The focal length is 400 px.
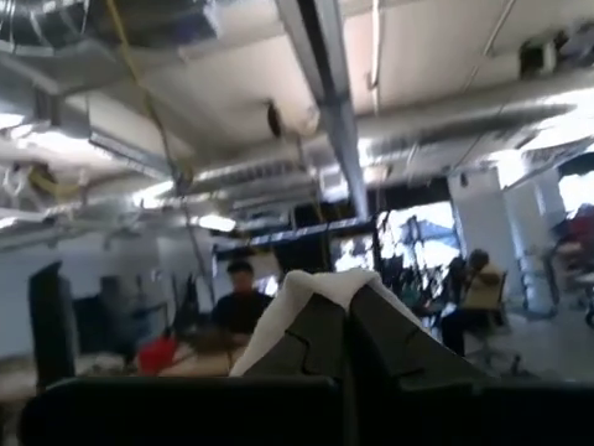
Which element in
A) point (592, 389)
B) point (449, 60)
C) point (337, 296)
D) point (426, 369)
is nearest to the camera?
point (592, 389)

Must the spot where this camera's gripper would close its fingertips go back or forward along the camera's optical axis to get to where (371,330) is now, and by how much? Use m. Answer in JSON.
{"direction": "back", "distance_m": 0.036}

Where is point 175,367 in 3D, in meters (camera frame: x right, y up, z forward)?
(-0.707, -0.838, 2.328)

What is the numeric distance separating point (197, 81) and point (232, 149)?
1105 millimetres

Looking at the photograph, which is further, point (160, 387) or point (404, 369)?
point (404, 369)

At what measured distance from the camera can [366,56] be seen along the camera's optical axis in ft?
9.52

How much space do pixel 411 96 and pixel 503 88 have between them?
0.80m

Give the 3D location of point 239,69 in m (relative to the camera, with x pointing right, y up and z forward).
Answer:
(-0.402, 1.071, 2.827)

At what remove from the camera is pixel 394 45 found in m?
2.82

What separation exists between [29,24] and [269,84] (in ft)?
5.15

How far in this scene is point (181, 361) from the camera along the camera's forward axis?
242.4cm

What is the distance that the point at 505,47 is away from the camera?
9.892ft

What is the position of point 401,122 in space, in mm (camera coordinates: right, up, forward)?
(953, 917, 3633)

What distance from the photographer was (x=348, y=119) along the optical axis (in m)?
2.29

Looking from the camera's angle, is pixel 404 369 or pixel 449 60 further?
pixel 449 60

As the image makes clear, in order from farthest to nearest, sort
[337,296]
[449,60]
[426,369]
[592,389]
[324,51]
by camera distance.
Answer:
[449,60], [324,51], [337,296], [426,369], [592,389]

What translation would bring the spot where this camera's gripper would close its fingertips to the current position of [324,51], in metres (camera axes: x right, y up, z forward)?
(0.098, 0.697, 1.476)

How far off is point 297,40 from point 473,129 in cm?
269.8

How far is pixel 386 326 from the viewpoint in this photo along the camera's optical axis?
73mm

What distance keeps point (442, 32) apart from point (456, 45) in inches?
8.27

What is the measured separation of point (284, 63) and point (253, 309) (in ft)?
5.59

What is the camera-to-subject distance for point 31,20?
1866 mm

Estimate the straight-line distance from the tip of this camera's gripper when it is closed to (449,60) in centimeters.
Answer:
343.3

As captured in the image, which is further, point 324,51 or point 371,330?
point 324,51

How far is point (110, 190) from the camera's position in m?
4.09

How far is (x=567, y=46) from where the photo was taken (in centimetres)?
302.0

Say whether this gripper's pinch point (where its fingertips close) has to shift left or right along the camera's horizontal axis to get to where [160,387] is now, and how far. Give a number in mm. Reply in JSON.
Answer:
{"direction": "left", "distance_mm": 25}
